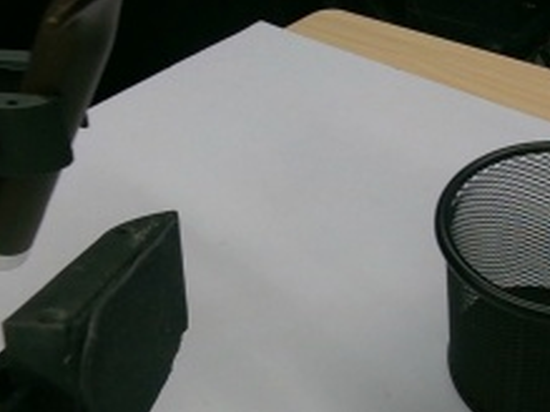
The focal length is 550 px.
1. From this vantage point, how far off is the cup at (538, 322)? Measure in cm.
around 17 cm
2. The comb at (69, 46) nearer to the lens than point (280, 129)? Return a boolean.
true
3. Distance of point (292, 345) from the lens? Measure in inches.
around 11 in
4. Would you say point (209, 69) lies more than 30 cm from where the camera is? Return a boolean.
true
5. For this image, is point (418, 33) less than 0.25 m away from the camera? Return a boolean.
false
